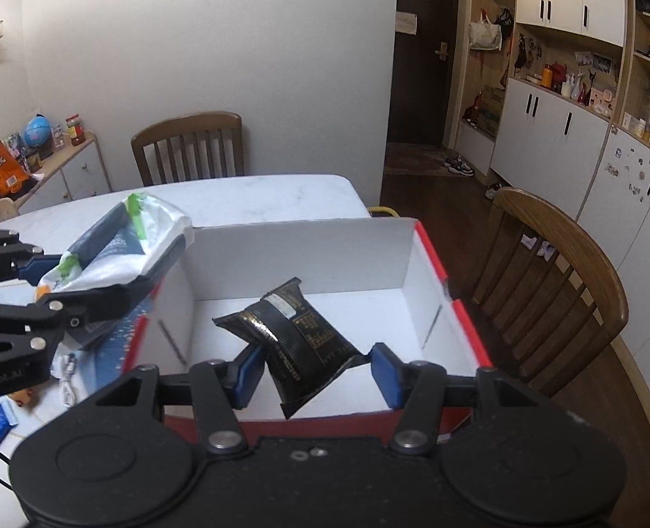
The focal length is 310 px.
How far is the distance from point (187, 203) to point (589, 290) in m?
0.835

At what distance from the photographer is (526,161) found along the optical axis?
5.864ft

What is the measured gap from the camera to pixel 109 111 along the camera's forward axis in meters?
0.991

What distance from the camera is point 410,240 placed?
35.9cm

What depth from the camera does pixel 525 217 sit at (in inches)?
24.87

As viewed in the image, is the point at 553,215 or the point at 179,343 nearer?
the point at 179,343

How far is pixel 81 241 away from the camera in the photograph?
0.457 feet

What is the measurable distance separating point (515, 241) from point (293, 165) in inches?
37.56

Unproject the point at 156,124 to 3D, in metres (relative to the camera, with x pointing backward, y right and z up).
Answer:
(-1.005, -0.642, 0.543)

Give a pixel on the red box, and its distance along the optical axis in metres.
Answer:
[432, 257], 0.301 metres

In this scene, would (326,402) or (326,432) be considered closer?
(326,432)

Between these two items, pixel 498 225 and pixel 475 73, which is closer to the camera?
pixel 498 225

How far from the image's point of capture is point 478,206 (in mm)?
2138

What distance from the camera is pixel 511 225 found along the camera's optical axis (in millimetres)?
1947

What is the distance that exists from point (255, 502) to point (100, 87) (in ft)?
4.882

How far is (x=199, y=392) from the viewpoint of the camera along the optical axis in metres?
0.074

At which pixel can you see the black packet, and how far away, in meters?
(301, 337), 0.134 meters

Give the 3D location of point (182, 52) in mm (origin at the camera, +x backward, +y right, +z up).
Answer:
(-916, -539, 819)

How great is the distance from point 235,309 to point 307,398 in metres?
0.271
